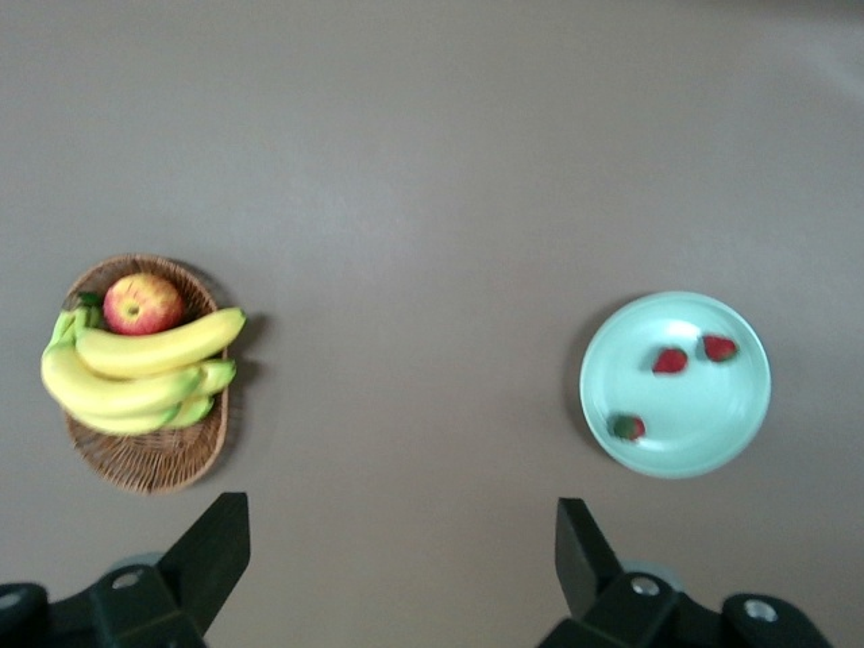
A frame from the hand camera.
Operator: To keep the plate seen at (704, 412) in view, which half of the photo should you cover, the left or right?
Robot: left
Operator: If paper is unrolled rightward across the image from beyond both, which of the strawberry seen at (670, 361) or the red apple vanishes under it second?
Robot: the strawberry
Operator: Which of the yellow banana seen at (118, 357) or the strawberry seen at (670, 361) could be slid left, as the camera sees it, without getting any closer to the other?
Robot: the yellow banana
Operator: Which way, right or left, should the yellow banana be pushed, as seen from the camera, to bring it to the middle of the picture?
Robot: right
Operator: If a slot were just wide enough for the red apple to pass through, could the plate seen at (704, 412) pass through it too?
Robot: no
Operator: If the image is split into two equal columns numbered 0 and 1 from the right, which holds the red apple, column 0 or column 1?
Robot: column 1
